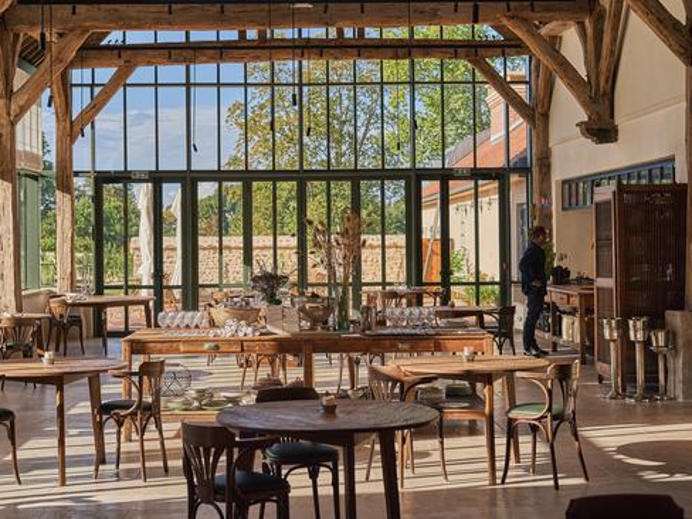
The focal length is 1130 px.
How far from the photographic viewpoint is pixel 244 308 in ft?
35.3

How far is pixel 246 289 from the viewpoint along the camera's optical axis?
1938 cm

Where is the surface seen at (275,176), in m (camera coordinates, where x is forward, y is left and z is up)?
(20.30, 1.27, 1.50)

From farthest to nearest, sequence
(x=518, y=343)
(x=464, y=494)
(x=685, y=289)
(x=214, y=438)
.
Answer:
1. (x=518, y=343)
2. (x=685, y=289)
3. (x=464, y=494)
4. (x=214, y=438)

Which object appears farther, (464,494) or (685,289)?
(685,289)

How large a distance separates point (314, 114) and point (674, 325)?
10355 mm

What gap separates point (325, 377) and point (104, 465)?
569 centimetres

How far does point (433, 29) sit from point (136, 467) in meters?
15.5

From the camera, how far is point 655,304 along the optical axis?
12016 millimetres

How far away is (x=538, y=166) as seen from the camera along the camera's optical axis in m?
18.9

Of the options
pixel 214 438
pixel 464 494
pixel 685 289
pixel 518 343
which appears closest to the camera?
pixel 214 438

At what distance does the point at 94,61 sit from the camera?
18.0 meters

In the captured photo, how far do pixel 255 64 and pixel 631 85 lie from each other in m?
8.10

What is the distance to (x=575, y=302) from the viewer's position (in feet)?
48.3

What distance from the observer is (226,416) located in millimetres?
5663

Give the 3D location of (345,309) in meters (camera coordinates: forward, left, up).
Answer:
(9.71, 0.01, -0.43)

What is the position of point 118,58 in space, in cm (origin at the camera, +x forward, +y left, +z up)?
(1796, 365, 322)

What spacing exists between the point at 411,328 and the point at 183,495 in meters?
2.97

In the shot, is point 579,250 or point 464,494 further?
point 579,250

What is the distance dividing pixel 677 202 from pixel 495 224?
336 inches

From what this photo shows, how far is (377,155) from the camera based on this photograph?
2047 centimetres

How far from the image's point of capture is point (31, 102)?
1466cm
